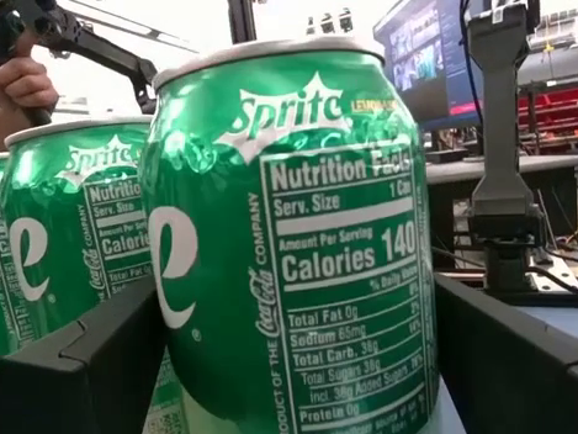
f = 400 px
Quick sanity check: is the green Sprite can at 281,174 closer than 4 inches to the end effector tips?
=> Yep
